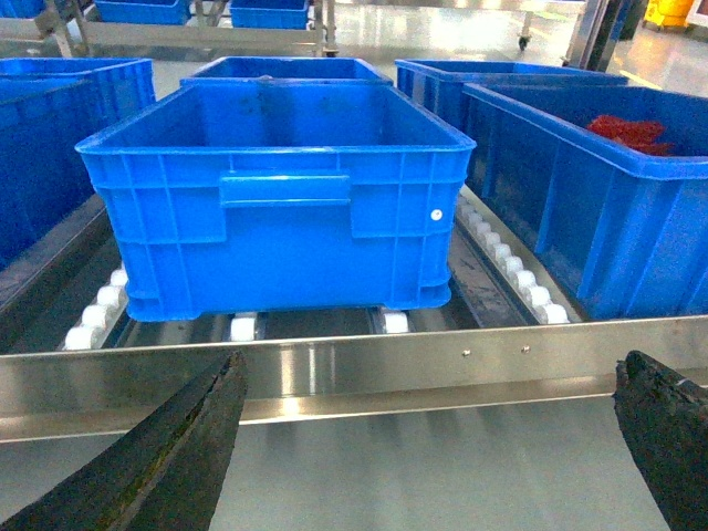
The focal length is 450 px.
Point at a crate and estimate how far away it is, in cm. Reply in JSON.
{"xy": [285, 196], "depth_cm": 35.1}
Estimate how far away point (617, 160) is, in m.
0.382
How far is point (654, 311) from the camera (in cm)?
44.1
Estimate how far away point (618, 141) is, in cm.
71.2
